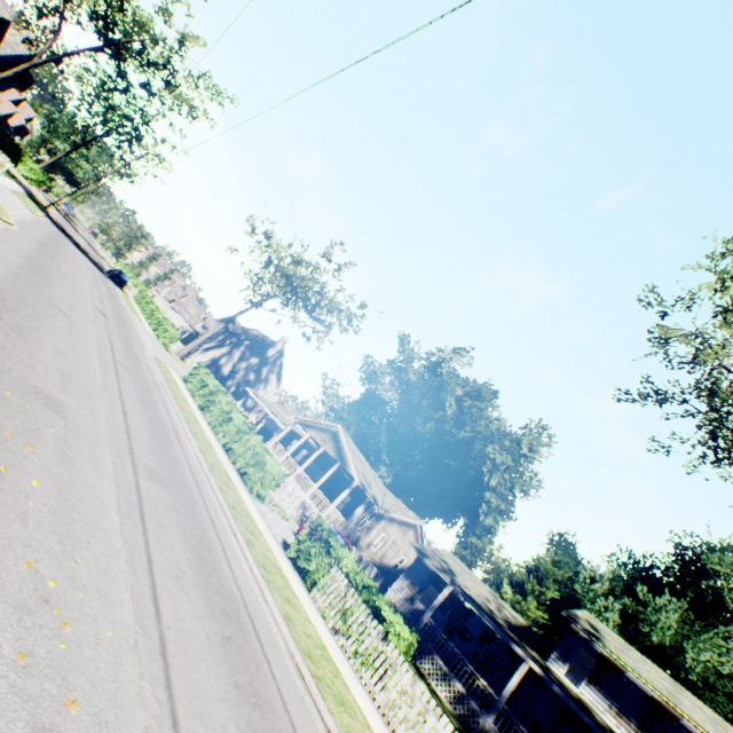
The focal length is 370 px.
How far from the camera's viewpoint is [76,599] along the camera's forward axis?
4.05 m

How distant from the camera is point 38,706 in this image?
2947 millimetres

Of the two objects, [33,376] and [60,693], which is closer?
[60,693]

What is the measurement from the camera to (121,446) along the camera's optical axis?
8.38 metres

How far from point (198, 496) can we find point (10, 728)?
797 cm

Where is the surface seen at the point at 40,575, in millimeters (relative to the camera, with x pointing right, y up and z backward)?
(-3468, -2224, -3900)

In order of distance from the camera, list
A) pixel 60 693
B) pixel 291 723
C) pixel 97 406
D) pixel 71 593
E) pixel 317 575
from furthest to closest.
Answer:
pixel 317 575 > pixel 97 406 > pixel 291 723 > pixel 71 593 > pixel 60 693

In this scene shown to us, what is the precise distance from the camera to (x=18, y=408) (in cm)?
598

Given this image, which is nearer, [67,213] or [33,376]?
[33,376]

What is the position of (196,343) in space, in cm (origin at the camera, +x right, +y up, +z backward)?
(-1895, 262, -4084)

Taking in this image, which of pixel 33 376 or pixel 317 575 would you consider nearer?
pixel 33 376

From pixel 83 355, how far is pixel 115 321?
40.6ft

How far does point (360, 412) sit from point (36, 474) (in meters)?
66.4

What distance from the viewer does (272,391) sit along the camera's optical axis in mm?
56781

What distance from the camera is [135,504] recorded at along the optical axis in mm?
6840

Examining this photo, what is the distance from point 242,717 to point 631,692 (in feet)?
81.7

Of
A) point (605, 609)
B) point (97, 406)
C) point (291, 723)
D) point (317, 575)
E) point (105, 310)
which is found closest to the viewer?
point (291, 723)

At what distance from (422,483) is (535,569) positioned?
1220 inches

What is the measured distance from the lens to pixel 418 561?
93.1 feet

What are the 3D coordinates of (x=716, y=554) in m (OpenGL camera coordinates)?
(33.18, -17.86, -34.75)

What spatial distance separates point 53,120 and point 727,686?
11535cm

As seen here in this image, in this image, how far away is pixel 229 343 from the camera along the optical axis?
55.5 m

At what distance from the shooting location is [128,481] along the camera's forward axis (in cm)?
732
